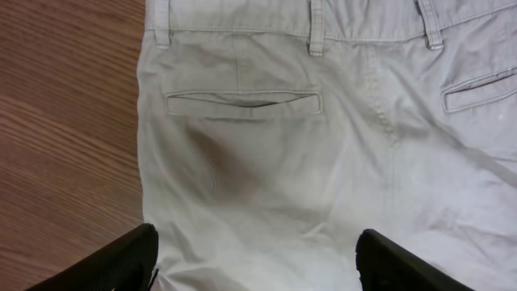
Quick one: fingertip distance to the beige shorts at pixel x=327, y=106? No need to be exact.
about 19 cm
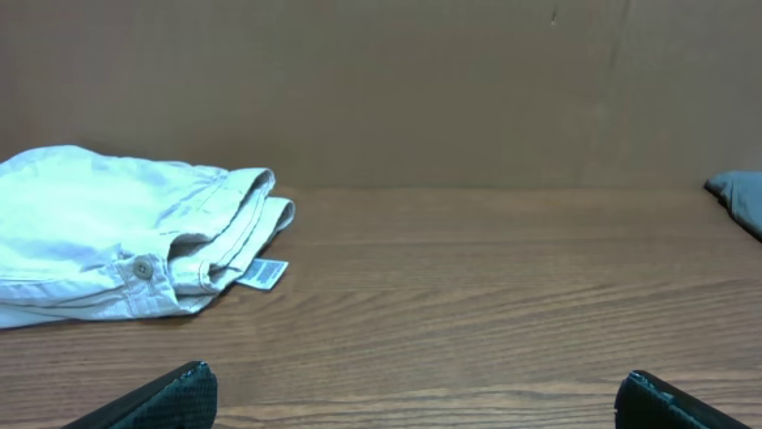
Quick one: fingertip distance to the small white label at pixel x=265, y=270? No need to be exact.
about 35 cm
